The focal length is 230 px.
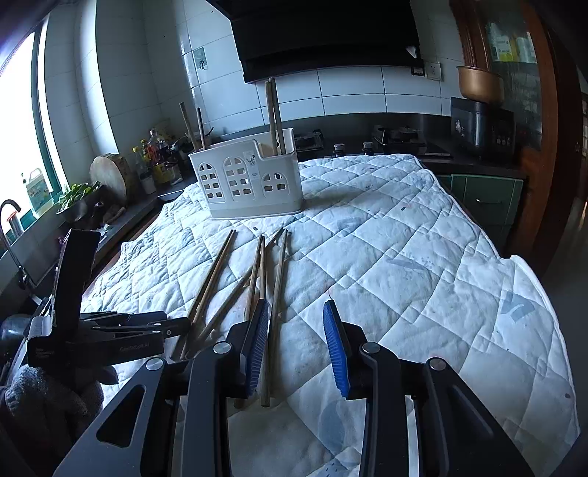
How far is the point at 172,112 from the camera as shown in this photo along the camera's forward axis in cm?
105.3

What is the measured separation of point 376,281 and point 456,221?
0.19 m

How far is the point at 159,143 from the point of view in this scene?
85.2 cm

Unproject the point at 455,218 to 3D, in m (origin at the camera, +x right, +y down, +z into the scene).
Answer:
(0.258, -0.050, 0.291)

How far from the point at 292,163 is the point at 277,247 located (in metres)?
0.14

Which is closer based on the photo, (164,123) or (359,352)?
(359,352)

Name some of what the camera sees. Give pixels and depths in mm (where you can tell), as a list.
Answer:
- quilted cloth [404,257]: 256 mm
- stove [400,135]: 749 mm
- round wooden block [110,176]: 722 mm
- white slotted utensil holder [250,183]: 366 mm
- black cooker [477,128]

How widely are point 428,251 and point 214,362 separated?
0.900 ft

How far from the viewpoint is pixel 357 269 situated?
255mm

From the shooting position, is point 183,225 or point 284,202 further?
point 183,225

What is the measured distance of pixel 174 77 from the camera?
2.985 feet

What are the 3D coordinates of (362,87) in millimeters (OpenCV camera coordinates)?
(345, -806, 873)

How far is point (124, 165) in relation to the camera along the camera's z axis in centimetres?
72.3

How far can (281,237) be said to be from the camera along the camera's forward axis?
0.34m

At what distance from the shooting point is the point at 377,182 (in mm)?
441

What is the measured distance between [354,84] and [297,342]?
116.5cm

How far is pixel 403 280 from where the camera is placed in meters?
0.23

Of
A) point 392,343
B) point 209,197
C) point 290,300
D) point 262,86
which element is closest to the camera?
point 392,343
